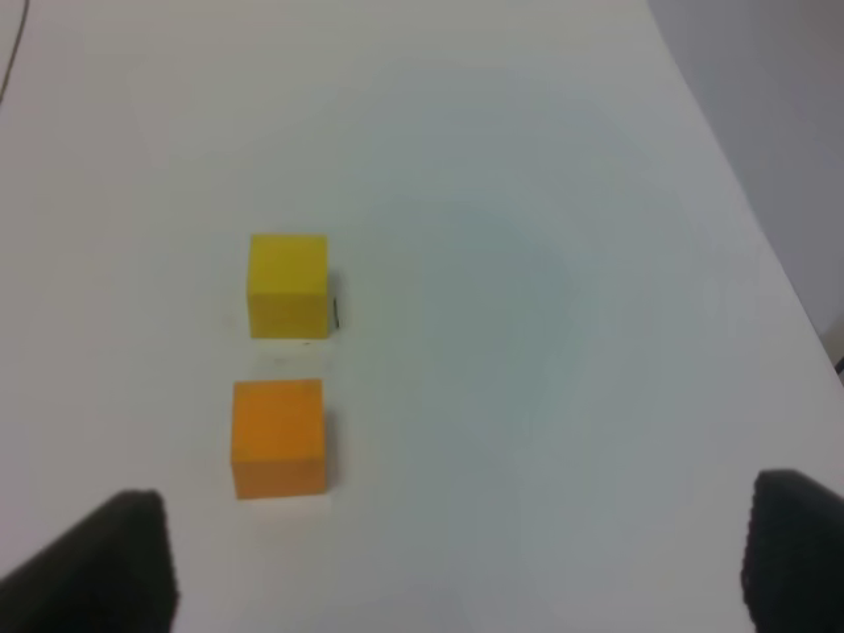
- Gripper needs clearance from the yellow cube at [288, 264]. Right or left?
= right
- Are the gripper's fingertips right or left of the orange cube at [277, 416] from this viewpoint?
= right
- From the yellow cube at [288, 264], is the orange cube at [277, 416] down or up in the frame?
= down
